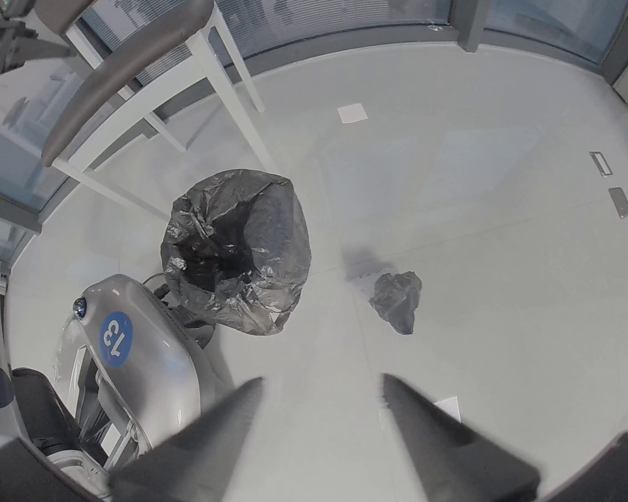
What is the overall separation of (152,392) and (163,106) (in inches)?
44.48

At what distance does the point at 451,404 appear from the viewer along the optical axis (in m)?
0.363

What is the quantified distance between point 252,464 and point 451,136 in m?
1.054

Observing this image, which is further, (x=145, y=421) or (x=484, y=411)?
(x=484, y=411)

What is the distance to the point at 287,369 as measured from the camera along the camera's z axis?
45.6cm

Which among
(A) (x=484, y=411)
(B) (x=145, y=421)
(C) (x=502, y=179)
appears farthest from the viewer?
(C) (x=502, y=179)

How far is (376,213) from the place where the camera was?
522 mm

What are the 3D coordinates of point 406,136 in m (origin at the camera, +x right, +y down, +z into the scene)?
(0.266, -0.333, 0.570)

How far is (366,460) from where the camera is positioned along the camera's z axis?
0.360 m

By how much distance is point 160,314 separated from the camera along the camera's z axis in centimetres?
32.9

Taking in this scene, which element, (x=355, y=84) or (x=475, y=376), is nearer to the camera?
(x=475, y=376)

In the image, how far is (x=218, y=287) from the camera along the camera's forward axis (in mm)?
283

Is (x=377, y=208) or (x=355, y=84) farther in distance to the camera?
(x=355, y=84)

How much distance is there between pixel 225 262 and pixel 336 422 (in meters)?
0.411

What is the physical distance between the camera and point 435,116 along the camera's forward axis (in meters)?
0.576

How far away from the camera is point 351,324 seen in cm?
45.9

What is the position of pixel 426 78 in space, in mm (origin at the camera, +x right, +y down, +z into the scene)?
(405, -637, 631)

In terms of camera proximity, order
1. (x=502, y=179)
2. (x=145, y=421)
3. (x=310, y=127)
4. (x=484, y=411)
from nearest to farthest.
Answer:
(x=145, y=421)
(x=484, y=411)
(x=502, y=179)
(x=310, y=127)

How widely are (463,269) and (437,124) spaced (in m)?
0.446

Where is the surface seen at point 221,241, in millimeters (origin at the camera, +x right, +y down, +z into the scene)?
(-152, -17, 346)

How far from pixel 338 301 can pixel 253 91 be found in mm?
708

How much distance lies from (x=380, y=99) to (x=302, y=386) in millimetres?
866

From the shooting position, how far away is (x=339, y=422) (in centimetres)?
40.0
